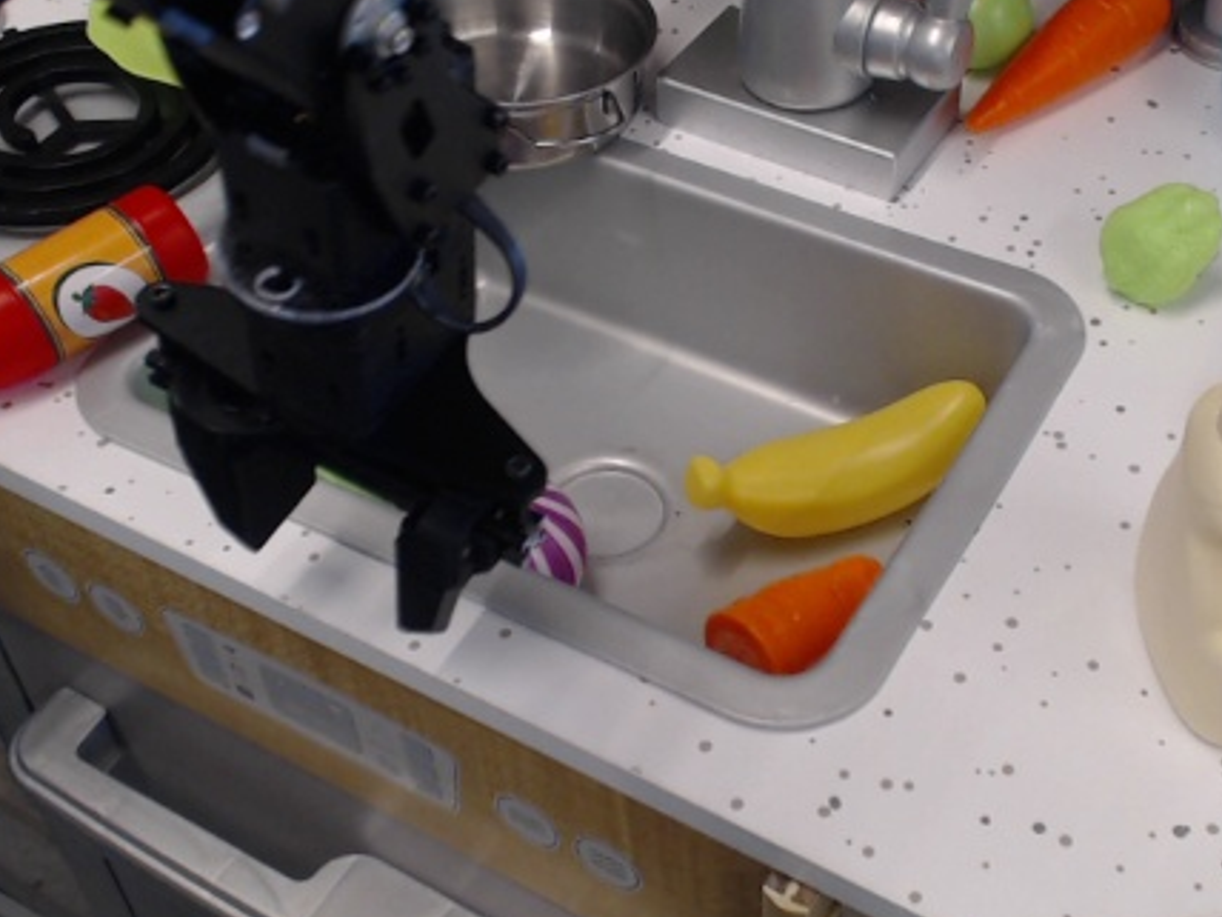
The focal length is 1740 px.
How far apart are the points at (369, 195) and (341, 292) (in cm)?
2.4
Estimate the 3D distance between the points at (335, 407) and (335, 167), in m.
0.072
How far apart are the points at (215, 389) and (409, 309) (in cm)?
6.2
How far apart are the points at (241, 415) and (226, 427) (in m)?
0.005
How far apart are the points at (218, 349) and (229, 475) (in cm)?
4.9
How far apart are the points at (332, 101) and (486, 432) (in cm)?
8.6
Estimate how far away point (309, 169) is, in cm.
31.2
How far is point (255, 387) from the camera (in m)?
0.397
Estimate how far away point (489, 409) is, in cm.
38.1
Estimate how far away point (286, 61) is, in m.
0.325
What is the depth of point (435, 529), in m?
0.379
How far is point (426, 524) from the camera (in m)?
0.380
